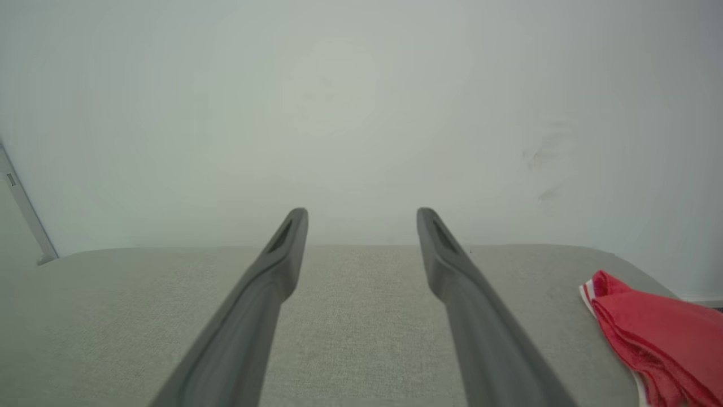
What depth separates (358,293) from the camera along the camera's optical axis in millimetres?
352

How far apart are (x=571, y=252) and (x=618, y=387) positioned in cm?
25.0

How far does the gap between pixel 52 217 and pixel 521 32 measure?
1349 mm

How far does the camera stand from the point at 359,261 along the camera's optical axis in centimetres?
43.1

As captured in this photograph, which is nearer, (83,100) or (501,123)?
(501,123)

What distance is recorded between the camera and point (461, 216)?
2.095 feet

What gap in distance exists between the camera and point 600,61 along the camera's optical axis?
0.496 metres

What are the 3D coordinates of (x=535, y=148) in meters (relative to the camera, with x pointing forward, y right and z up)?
(0.567, 0.363, 0.107)

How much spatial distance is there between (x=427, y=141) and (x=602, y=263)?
14.27 inches

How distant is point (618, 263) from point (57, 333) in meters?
0.769

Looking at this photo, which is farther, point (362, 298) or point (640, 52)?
point (640, 52)

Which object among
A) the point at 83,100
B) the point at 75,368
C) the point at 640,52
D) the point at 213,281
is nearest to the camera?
the point at 75,368

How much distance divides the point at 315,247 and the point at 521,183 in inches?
18.01

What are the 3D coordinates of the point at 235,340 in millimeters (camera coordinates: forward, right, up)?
(60, -27, -31)

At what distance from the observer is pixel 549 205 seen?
23.74 inches

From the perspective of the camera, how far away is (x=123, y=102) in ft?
2.119

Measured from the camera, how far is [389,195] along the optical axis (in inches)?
25.31

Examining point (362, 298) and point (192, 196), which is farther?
point (192, 196)

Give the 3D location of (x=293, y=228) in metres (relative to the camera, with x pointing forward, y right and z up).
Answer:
(0.095, -0.023, -0.009)

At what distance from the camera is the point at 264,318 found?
0.225ft

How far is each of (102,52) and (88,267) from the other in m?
0.490

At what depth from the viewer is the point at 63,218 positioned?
814 mm

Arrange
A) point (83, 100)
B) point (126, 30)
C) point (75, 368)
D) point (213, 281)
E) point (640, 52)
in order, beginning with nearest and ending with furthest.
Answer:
point (75, 368) < point (213, 281) < point (640, 52) < point (126, 30) < point (83, 100)
